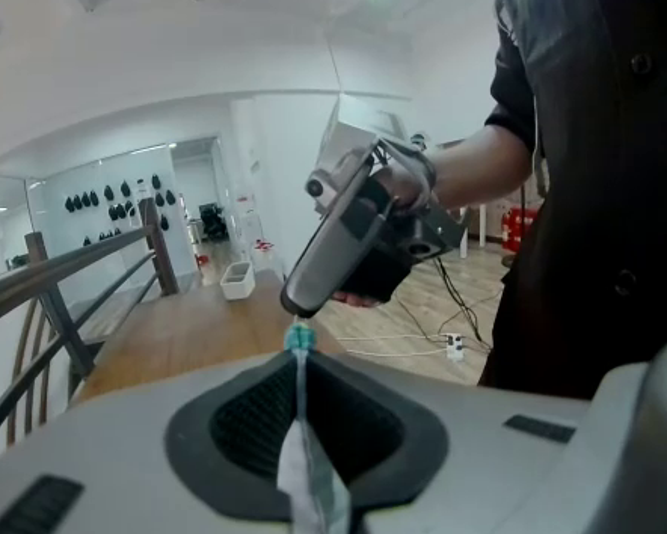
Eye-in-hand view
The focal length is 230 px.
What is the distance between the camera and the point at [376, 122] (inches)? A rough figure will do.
Around 6in
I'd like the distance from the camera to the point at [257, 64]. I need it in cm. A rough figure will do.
Around 167cm
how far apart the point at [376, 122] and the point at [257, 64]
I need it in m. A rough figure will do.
Around 2.58m
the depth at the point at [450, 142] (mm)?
Around 2656mm
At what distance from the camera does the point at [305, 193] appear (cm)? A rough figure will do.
Around 234cm
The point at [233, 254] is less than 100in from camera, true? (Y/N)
N
